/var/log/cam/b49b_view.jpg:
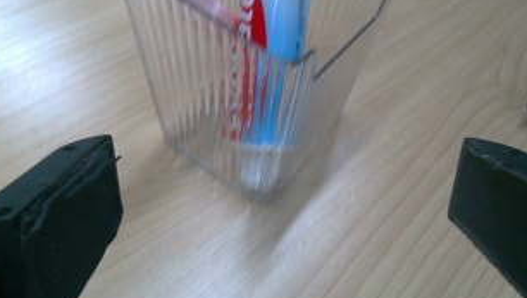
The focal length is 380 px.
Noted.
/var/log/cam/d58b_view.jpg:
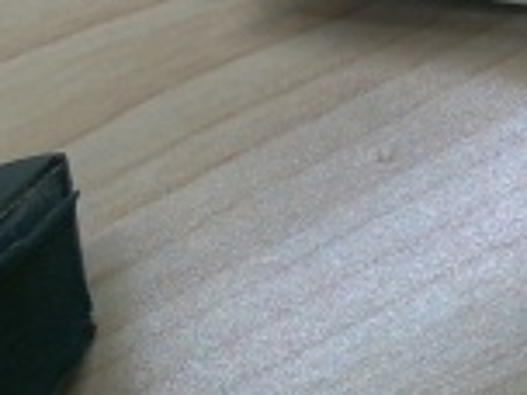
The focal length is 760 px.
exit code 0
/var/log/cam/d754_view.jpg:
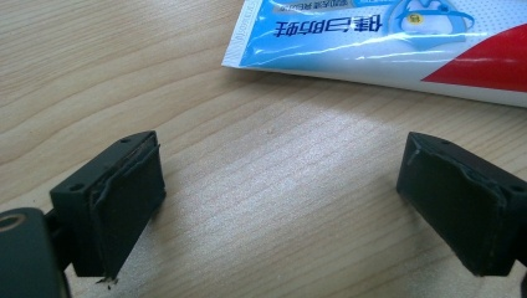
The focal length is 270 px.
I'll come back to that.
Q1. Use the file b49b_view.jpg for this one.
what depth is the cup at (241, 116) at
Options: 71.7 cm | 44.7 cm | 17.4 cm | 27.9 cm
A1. 17.4 cm

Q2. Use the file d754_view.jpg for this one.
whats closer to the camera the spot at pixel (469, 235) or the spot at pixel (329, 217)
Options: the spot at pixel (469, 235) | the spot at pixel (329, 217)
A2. the spot at pixel (469, 235)

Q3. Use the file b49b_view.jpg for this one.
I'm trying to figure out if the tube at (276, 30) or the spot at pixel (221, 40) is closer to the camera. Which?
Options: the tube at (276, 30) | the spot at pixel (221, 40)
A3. the spot at pixel (221, 40)

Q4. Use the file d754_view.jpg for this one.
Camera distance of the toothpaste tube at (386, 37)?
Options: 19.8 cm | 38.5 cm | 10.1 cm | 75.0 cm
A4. 10.1 cm

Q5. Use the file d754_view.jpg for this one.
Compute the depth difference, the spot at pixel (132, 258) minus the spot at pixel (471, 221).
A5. 2.8 cm

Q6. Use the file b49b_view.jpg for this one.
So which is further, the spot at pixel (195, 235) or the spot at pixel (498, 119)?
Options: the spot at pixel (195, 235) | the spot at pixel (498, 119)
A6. the spot at pixel (498, 119)

